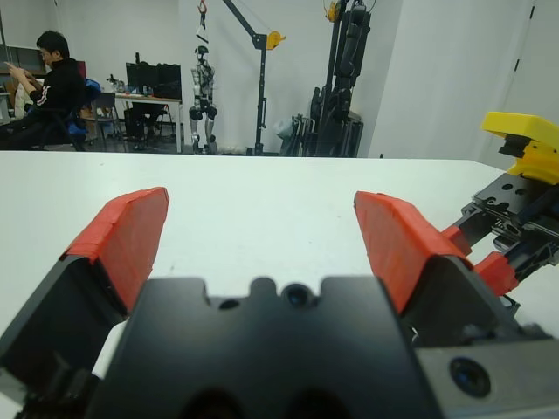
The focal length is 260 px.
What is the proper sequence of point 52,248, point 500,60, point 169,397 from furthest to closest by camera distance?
1. point 500,60
2. point 52,248
3. point 169,397

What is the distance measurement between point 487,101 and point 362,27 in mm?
1446

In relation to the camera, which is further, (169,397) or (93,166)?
(93,166)

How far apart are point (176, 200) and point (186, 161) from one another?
0.627 feet

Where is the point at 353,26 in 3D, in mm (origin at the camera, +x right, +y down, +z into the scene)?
(410, -876, 1184)

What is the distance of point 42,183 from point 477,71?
2.596m

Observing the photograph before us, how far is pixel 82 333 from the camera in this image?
0.071m

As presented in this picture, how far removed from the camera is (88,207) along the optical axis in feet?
1.048

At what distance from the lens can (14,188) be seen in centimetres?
35.0

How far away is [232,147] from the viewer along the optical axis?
2329mm

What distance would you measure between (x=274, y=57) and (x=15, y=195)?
218.9cm

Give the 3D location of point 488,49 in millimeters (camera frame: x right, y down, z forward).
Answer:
(1600, -1208, 1801)

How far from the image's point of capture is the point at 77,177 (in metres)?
0.394

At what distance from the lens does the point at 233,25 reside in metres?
1.956

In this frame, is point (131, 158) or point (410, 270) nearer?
point (410, 270)

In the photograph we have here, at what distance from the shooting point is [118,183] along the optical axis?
385mm

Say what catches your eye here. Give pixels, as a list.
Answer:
- person (44,87)

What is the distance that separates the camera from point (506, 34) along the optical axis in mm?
1756
